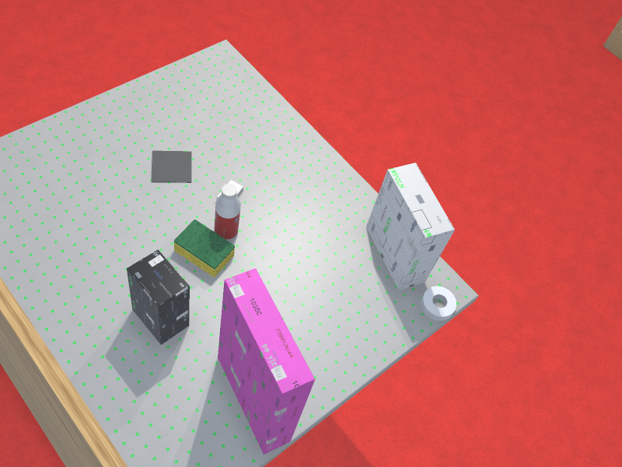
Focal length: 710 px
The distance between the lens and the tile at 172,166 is one hundred fifty-nine centimetres.
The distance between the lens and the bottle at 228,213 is one hundred forty-one centimetres.
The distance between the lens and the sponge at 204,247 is one hundred forty-four centimetres.
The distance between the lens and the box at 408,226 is one hundred thirty-eight centimetres.
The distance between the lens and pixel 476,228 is two hundred sixty-five centimetres.
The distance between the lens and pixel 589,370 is two hundred thirty-nine centimetres.
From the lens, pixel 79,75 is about two hundred seventy-eight centimetres away.
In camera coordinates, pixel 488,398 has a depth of two hundred twenty-eight centimetres.
